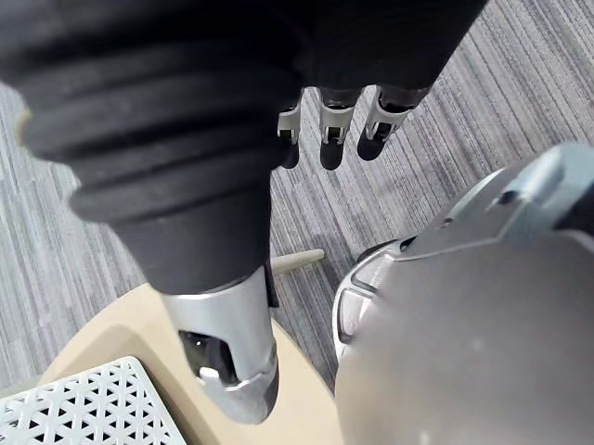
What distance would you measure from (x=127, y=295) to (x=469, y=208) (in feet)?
0.848

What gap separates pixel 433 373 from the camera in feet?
0.214

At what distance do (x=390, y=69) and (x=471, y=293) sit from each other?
2.37 inches

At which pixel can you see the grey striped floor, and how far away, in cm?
[445,158], 54.4 cm

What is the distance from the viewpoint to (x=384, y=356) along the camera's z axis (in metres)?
0.081

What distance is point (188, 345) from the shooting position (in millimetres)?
65

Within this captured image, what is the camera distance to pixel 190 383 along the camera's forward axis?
0.227m

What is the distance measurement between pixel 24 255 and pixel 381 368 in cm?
129.3

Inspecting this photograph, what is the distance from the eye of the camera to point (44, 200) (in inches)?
36.45

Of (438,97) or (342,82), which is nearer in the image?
(342,82)

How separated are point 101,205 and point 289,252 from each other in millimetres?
613

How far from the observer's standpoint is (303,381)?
0.685 feet

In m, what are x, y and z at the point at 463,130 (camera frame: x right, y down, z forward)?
(0.331, -0.195, 0.534)

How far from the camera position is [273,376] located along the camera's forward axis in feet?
0.255

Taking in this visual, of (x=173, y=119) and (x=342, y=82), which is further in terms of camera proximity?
(x=342, y=82)

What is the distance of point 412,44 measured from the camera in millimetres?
65

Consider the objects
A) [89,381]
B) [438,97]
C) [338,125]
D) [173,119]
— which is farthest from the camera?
[438,97]

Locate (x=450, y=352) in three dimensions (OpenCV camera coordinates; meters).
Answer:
(0.036, 0.027, 0.063)
